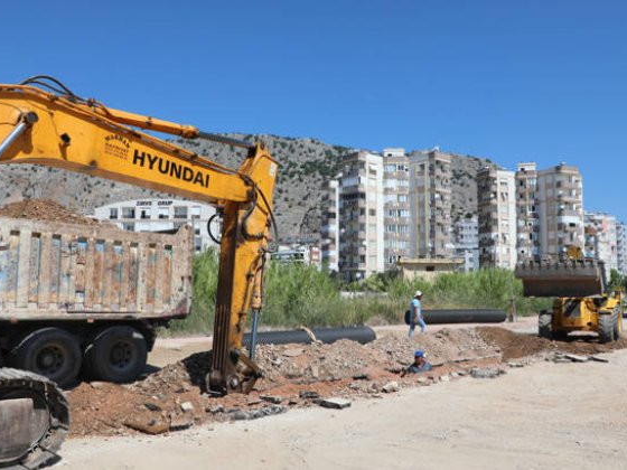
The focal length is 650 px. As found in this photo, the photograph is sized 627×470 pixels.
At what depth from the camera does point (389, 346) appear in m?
14.0

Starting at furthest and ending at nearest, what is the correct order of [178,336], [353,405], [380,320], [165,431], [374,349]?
[380,320] → [178,336] → [374,349] → [353,405] → [165,431]

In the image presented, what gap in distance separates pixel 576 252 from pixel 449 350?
7515 millimetres

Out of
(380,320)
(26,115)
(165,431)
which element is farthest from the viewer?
(380,320)

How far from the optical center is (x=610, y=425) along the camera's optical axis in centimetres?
865

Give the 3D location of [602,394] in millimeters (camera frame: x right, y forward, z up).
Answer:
(5033, 11303, -2776)

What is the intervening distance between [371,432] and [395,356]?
5.49 m

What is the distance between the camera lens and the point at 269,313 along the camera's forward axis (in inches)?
914

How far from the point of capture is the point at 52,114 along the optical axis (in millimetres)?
6901

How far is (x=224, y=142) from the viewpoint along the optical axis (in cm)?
961

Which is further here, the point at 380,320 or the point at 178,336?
the point at 380,320

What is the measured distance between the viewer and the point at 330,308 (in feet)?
81.4

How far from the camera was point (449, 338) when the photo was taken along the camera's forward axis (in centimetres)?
1624

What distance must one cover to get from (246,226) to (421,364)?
5.38 metres

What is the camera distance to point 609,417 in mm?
9208

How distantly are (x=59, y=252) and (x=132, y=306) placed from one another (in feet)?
5.38

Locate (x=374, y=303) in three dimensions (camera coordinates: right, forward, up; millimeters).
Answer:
(2769, 29405, -3129)

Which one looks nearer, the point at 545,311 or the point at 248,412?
the point at 248,412

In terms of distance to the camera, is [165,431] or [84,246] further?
[84,246]

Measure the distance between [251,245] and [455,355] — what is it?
7321mm

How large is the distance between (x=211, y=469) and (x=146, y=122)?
14.1 feet

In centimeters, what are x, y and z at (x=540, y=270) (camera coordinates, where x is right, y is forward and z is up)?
(677, 1938, -105)

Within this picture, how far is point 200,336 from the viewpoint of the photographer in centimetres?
2095
